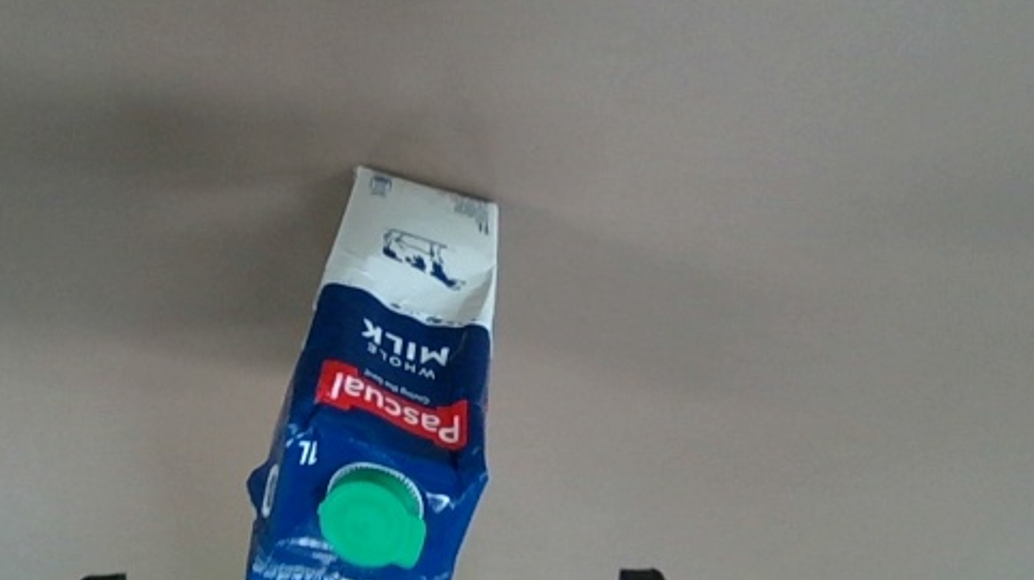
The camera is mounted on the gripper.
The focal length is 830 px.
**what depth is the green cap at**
Roughly 263 mm from the viewpoint.

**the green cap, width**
Best guess: 33 mm.

